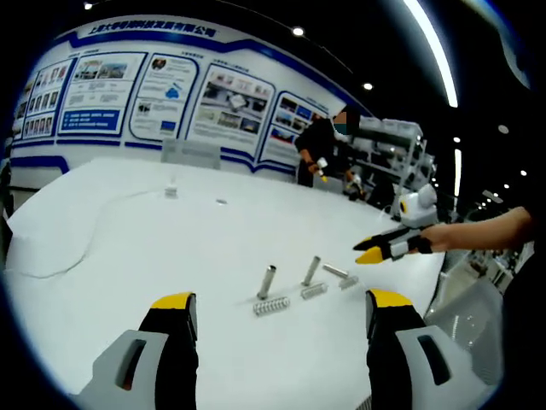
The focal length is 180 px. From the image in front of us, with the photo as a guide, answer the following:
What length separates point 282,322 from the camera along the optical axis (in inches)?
8.11

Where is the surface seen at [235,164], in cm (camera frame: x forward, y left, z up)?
(225.0, 56.1, 58.1)

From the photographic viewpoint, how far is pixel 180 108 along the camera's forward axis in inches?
63.09

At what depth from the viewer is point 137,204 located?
36.0 centimetres

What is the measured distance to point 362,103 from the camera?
2819mm

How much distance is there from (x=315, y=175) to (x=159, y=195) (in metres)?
1.32

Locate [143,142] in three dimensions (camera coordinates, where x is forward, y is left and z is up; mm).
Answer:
(1542, 1541, 766)

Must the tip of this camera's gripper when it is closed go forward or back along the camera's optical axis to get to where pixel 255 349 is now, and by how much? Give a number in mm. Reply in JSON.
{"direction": "forward", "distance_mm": 40}

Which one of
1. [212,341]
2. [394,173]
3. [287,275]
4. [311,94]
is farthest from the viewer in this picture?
[311,94]

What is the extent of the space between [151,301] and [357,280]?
37.9 cm

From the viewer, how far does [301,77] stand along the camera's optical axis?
211.1cm

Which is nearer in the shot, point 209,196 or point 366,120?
point 209,196

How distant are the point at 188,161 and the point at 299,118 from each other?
191.7 centimetres

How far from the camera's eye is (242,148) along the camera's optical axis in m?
2.20

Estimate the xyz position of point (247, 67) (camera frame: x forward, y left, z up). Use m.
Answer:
(1.736, 0.383, 1.788)

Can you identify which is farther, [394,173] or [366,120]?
[366,120]

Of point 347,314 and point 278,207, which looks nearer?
point 347,314

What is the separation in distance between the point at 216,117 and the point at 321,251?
80.73 inches

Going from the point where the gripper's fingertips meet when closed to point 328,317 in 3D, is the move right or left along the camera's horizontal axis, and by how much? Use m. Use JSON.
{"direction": "right", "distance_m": 0.072}

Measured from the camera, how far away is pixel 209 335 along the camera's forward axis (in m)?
0.16

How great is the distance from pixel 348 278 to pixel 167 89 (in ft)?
7.58

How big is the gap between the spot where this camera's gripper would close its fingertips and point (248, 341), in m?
0.11

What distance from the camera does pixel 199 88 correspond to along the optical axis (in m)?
1.60

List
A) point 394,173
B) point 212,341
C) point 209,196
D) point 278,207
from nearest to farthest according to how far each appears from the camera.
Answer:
point 212,341
point 209,196
point 278,207
point 394,173

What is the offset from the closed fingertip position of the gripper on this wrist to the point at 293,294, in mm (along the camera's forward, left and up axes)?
(151, -22, -78)

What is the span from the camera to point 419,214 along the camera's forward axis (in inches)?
9.82

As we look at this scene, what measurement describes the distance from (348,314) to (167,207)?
465 mm
